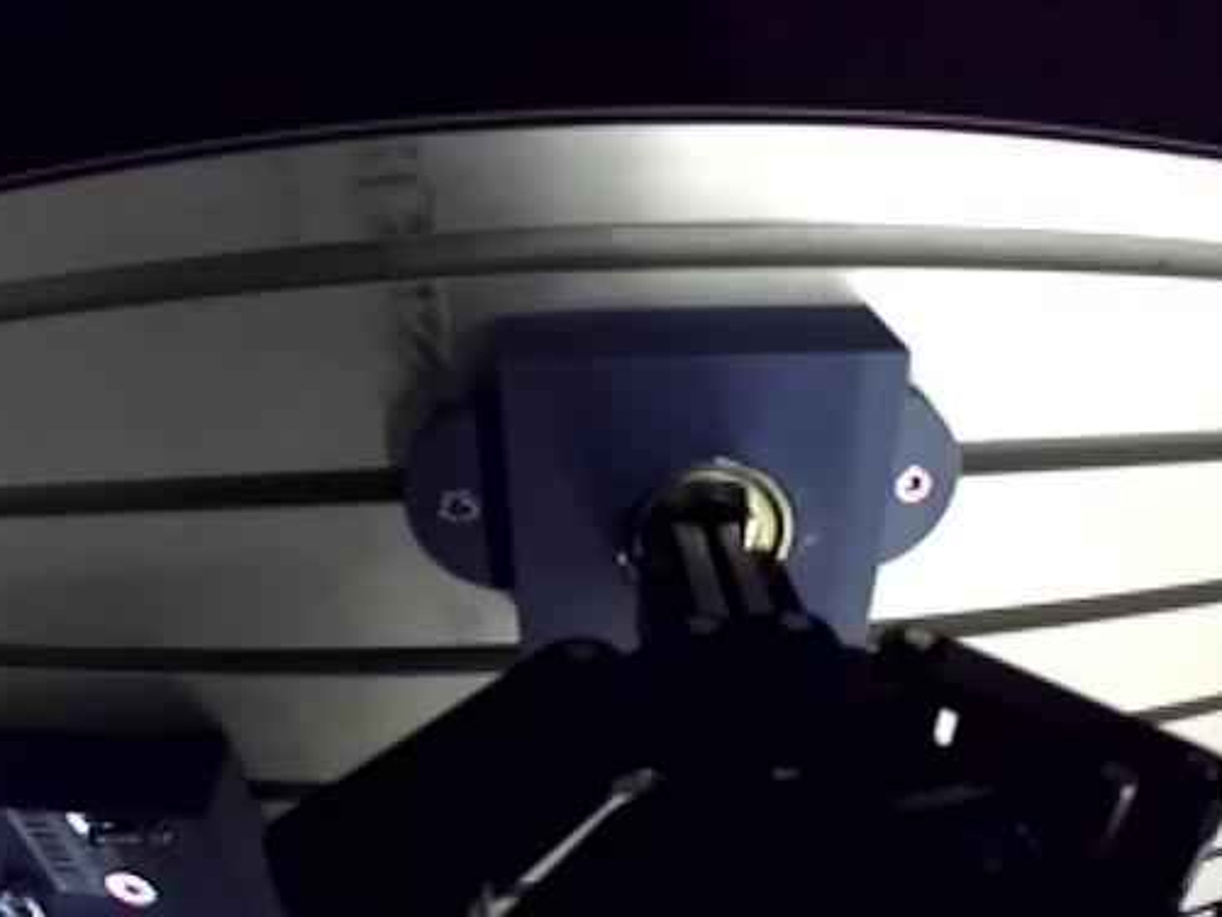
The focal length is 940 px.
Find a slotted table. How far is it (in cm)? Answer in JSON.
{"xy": [1120, 293], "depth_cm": 17.8}
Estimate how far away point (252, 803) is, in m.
0.245
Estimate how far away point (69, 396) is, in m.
0.188
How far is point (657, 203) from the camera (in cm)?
17.0
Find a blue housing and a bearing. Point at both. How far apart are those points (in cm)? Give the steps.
Blue housing: pixel (584, 440), depth ≈ 16.7 cm
Bearing: pixel (767, 506), depth ≈ 17.1 cm
Gap in the image plane ≈ 3.6 cm
Depth gap = 17.1 - 16.7 = 0.4 cm
Straight-line distance = √(gap in the image plane² + depth gap²) = √(3.6² + 0.4²) = 3.6 cm
